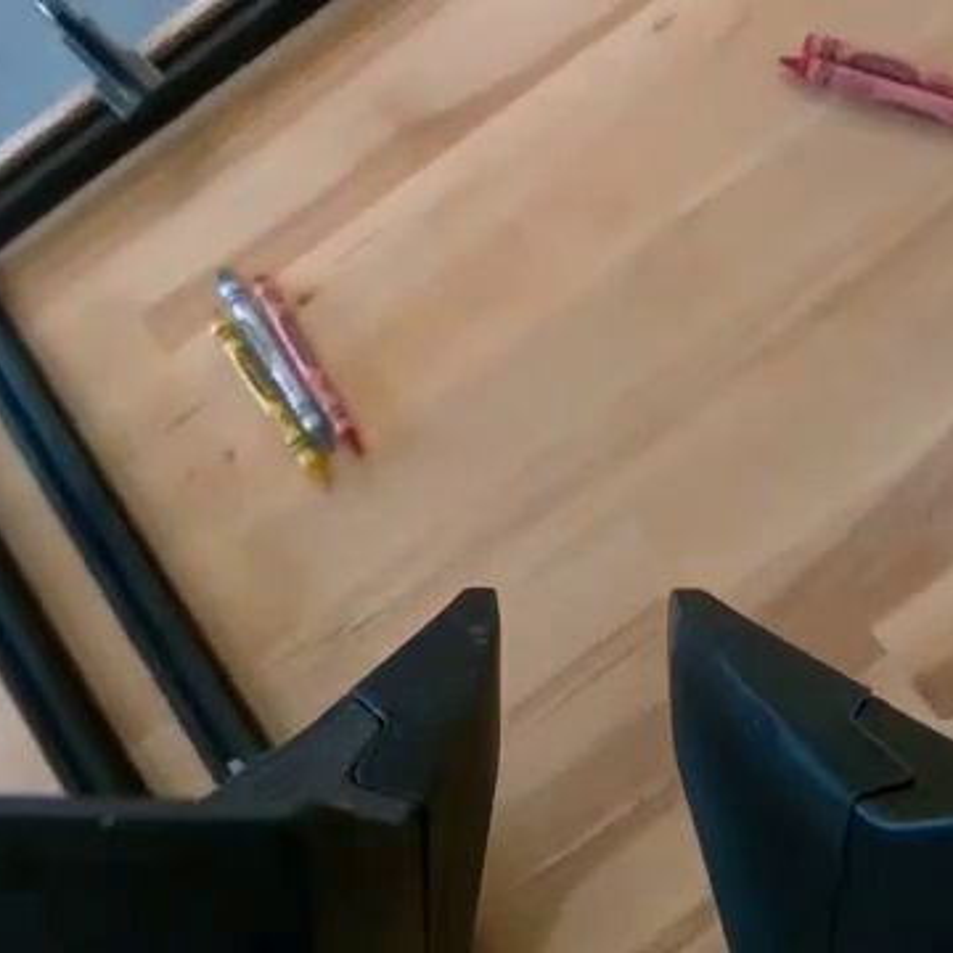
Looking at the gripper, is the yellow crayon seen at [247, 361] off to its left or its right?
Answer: left
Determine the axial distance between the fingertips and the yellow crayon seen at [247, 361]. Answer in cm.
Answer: 26.8 cm
